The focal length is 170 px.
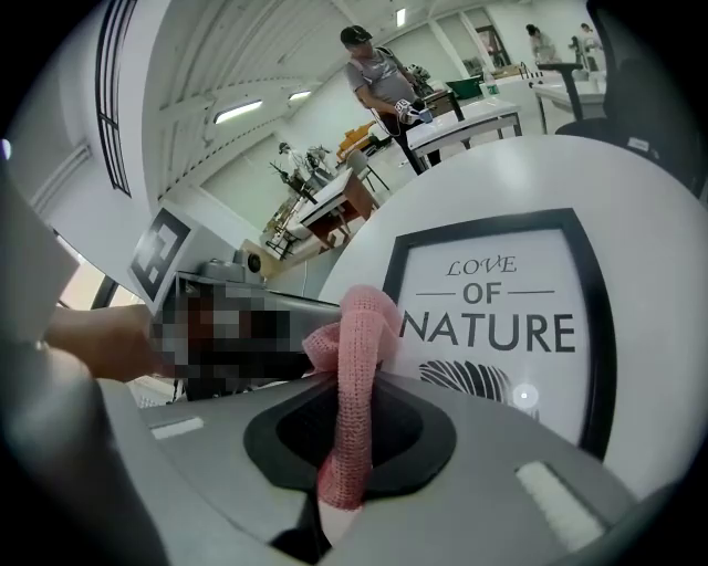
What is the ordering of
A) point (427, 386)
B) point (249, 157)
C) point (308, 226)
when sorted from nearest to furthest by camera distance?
point (427, 386) < point (308, 226) < point (249, 157)

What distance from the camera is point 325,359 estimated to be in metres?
0.099

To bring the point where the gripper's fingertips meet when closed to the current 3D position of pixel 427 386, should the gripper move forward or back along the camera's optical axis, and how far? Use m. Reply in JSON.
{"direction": "back", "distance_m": 0.036}

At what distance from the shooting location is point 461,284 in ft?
0.340

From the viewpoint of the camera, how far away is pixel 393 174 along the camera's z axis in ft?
8.380

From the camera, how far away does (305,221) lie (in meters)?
1.514

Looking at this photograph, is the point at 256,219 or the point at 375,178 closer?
the point at 375,178

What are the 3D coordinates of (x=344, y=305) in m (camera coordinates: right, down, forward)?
(-0.005, 0.011, 0.101)

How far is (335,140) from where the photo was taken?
480.1 cm

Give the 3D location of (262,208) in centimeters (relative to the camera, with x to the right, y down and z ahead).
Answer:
(-228.5, -200.3, 366.5)

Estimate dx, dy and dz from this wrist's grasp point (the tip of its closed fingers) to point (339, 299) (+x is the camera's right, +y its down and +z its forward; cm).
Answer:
(-1.1, -3.9, 9.5)

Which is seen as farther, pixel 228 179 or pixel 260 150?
pixel 260 150

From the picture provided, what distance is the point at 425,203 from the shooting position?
184 millimetres

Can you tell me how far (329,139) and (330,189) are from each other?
18.511ft

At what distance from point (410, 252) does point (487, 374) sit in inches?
4.41

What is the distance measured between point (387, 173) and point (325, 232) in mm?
2048

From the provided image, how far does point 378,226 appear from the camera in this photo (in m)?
0.223

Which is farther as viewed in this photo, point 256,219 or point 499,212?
point 256,219

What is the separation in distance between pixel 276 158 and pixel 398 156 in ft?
12.115

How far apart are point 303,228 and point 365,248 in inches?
137.31

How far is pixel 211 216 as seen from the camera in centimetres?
268.2

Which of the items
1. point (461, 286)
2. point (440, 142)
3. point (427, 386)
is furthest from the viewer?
point (440, 142)

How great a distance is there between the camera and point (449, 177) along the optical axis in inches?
7.00

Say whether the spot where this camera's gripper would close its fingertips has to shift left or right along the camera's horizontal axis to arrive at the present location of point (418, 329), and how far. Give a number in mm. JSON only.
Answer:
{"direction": "right", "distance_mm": 52}

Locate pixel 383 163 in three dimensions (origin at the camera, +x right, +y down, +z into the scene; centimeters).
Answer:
(66.3, -278.4, 317.9)

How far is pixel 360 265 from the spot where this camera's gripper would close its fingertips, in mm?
129

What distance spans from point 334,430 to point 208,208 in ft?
14.147
